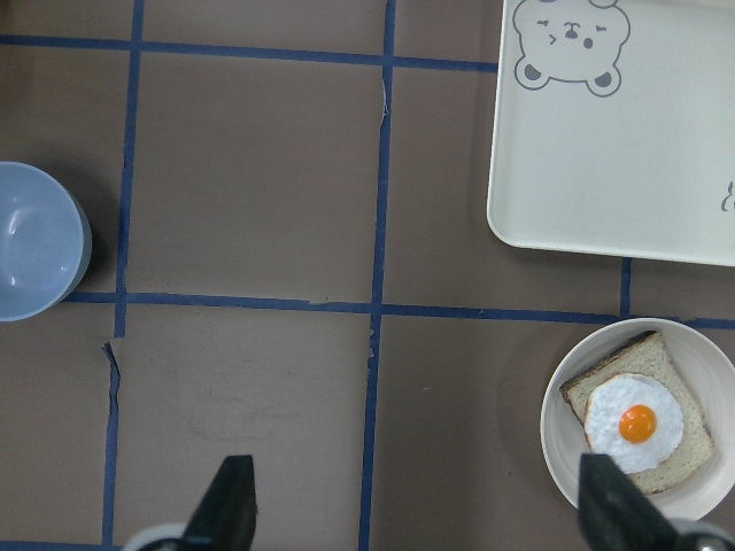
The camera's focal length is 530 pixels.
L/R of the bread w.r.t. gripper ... Right
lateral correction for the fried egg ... Right
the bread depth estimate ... 49.3 cm
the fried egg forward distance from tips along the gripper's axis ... 31.0 cm
